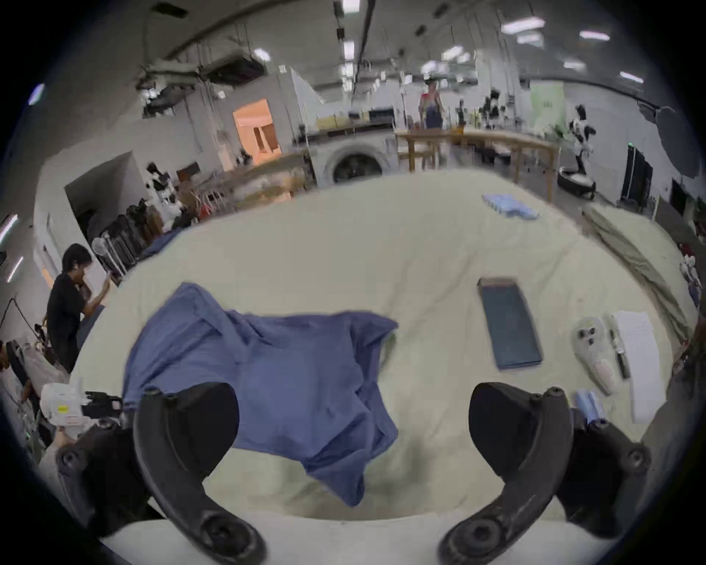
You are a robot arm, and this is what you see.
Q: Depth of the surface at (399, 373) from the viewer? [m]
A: 0.245 meters
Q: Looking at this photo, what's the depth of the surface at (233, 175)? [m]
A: 1.280 meters
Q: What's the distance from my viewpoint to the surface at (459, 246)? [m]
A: 0.406 meters
